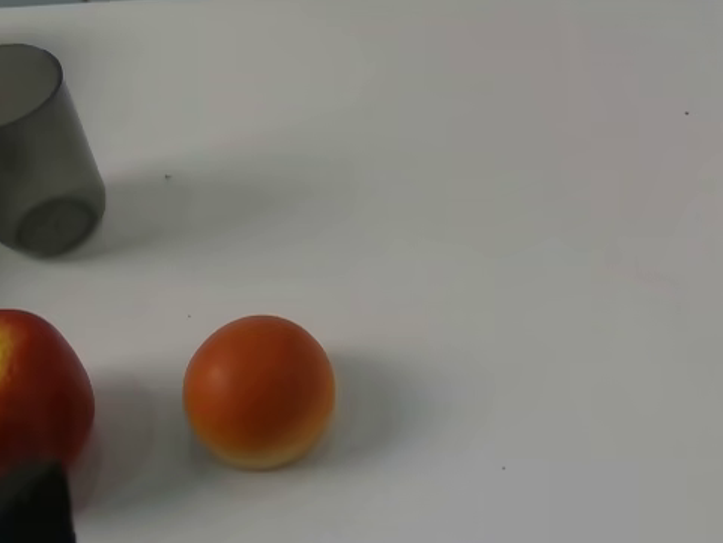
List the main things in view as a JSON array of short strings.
["grey cup", "red and yellow fruit", "round orange object", "white tabletop", "dark object at the bottom-left edge"]
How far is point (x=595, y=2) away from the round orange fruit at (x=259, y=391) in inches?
16.0
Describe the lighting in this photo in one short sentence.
The lighting is soft, casting faint, blurry shadows on the surface.
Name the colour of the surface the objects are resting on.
White
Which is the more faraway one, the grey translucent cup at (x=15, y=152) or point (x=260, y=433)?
grey translucent cup at (x=15, y=152)
